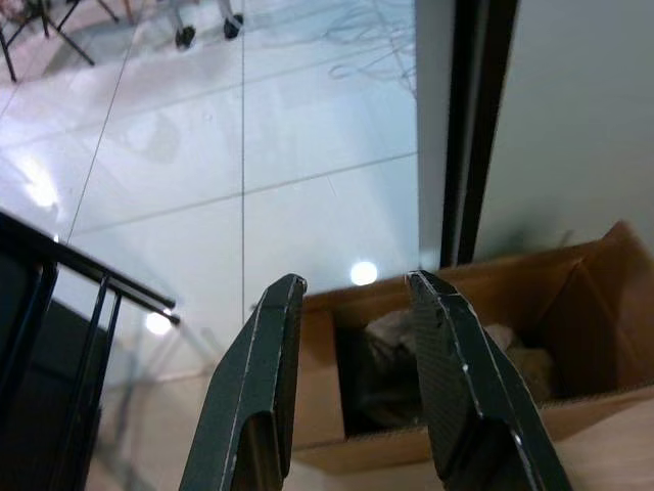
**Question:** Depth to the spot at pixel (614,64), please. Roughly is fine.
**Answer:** 0.36 meters.

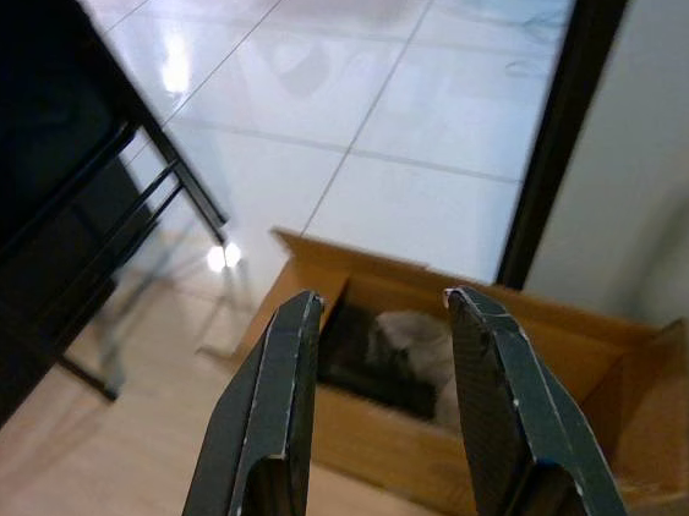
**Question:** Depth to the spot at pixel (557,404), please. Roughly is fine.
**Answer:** 0.07 meters.

